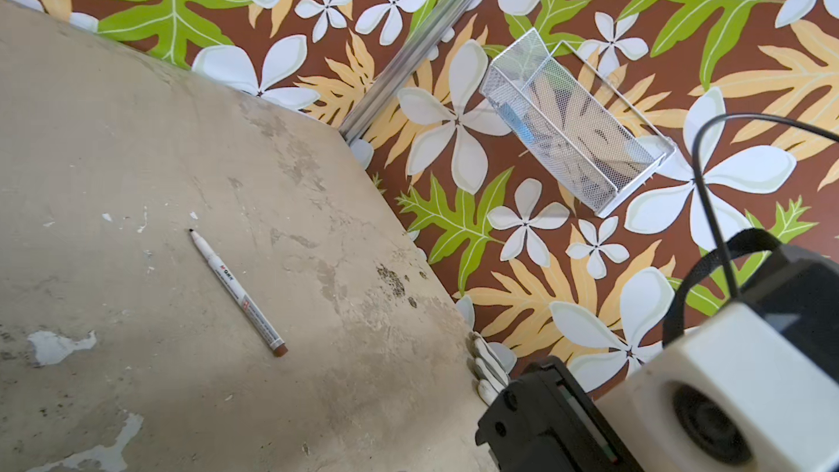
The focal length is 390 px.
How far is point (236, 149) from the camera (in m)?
0.475
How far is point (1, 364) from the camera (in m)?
0.203
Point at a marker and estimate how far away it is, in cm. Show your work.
Position in the image: (216, 264)
Edges: (191, 229), (283, 354)
Size in the image = sqrt((283 - 191)^2 + (354 - 229)^2) = 155 px
Physical size ≈ 13.1 cm
Depth = focal length * physical size / size in the image = 390 * 13.1 / 155 = 33.0 cm
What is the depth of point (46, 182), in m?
0.276
